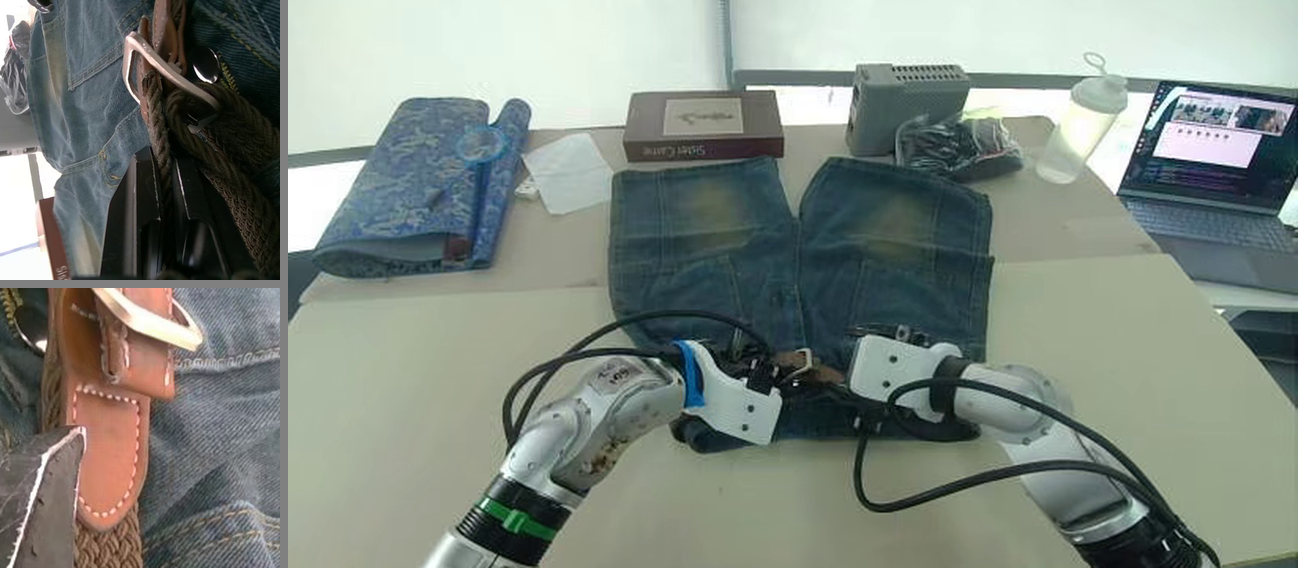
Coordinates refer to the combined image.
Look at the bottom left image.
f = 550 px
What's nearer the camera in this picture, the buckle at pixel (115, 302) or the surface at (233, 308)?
The buckle at pixel (115, 302)
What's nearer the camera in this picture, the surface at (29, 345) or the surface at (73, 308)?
The surface at (73, 308)
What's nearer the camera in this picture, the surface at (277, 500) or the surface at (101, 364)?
The surface at (101, 364)
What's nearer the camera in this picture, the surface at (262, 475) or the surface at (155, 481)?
The surface at (155, 481)
